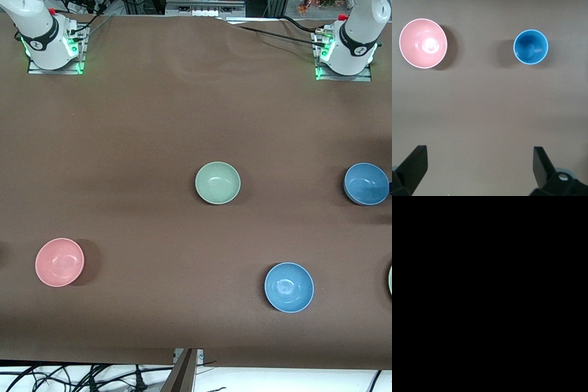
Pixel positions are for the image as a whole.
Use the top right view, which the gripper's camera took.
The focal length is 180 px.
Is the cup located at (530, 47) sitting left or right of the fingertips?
Right.
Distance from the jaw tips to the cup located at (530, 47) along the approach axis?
38.2 centimeters.
